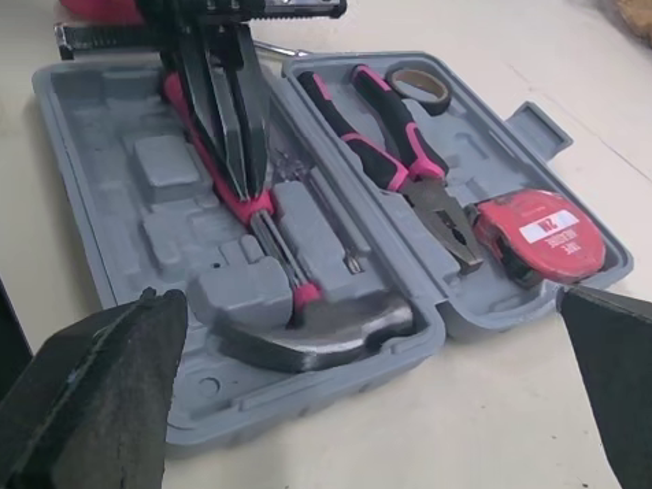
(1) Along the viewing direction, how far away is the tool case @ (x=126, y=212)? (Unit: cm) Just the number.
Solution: 22.5
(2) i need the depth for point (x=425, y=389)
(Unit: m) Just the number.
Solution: 0.216
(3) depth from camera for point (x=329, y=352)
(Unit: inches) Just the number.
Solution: 7.6
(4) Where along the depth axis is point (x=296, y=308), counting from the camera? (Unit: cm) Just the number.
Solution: 20.8
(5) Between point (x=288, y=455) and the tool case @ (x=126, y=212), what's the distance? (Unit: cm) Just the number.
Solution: 11.8
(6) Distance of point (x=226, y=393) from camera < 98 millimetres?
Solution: No
